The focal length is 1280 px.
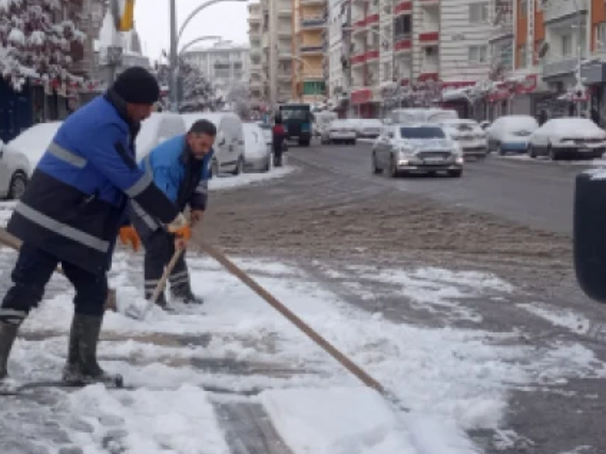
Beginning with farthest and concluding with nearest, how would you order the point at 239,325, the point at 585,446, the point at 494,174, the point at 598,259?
the point at 494,174, the point at 239,325, the point at 585,446, the point at 598,259

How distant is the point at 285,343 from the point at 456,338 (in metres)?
1.09

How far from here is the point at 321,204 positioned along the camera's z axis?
22.0 meters

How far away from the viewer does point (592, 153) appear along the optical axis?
132 ft

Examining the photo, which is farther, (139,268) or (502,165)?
(502,165)

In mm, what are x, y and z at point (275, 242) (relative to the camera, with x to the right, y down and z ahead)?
(-317, 181, 14753)

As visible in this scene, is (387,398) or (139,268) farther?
(139,268)

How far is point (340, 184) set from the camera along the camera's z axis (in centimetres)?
2844

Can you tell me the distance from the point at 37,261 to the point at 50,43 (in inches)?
908

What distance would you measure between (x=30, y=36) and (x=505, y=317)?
67.6ft

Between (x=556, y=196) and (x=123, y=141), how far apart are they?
17.4 metres

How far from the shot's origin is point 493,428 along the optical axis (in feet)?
18.6

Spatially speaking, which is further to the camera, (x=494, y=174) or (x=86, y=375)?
(x=494, y=174)

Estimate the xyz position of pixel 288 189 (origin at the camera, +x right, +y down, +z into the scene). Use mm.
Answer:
(-308, -753, 26286)

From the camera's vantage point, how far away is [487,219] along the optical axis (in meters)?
17.8

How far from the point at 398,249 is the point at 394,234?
206 cm

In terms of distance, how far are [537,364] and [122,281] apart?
13.6 ft

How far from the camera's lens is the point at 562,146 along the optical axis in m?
40.0

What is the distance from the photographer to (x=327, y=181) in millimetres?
29766

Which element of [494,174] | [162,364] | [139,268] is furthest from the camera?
[494,174]

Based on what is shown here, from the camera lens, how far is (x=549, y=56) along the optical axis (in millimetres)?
66349

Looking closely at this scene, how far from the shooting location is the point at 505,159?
141 ft

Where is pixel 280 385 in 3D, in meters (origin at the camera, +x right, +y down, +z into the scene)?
(-0.11, 0.77, 6.21)
